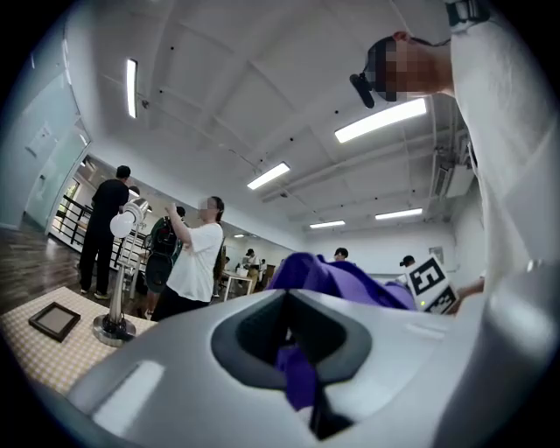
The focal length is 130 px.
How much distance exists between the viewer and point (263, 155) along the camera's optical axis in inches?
115.72

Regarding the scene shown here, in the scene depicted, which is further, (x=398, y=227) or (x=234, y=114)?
(x=398, y=227)

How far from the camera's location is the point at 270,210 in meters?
4.638

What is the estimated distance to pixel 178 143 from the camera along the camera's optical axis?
106.72 inches

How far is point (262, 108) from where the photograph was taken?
195.4cm

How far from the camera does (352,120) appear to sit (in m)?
1.760

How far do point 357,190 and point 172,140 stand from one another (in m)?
5.117

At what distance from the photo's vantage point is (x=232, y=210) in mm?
3692

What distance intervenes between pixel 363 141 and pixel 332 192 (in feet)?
5.253

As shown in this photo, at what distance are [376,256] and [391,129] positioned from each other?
3.653m

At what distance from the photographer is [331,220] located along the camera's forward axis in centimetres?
468.6

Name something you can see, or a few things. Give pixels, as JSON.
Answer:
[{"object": "purple cloth", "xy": [297, 372]}, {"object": "garment", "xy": [350, 281]}]

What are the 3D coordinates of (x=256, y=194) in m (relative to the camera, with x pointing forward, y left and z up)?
(4.299, 0.843, 0.960)

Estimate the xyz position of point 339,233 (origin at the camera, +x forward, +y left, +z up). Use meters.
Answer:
(4.830, -2.222, -0.377)

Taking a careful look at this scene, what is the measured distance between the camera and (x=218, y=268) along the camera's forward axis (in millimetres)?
2838

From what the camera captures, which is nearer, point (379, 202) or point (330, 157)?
point (330, 157)

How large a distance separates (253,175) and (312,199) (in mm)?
1896

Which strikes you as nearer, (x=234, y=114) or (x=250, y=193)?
(x=234, y=114)
